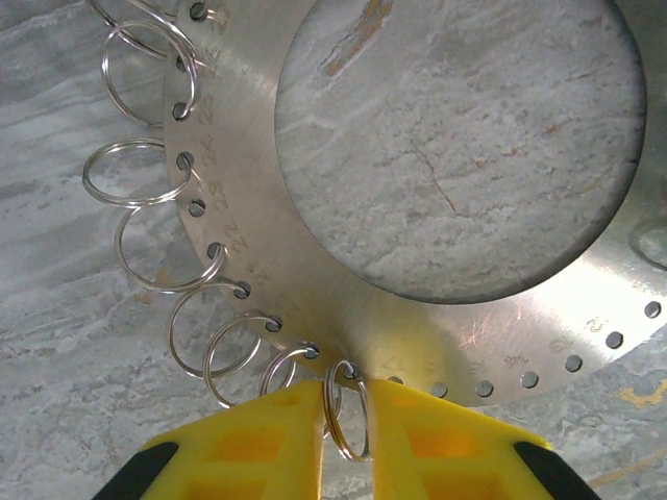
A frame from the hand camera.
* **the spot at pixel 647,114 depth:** 9 centimetres.
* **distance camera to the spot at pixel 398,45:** 10 centimetres.
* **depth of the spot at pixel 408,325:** 10 centimetres.
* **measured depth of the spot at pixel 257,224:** 10 centimetres.
